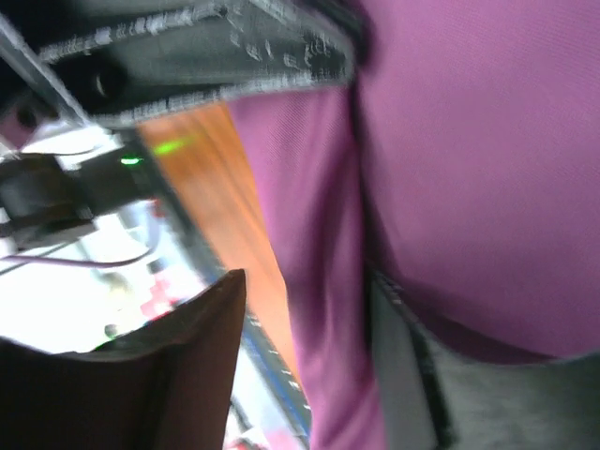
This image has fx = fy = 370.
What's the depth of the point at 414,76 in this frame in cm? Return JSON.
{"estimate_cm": 9.3}
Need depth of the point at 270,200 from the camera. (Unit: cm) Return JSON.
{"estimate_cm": 13.8}
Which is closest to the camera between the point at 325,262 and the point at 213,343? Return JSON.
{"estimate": "point at 213,343"}
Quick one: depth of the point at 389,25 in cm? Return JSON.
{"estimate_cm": 9.2}
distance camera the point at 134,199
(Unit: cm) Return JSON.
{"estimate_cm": 40.2}
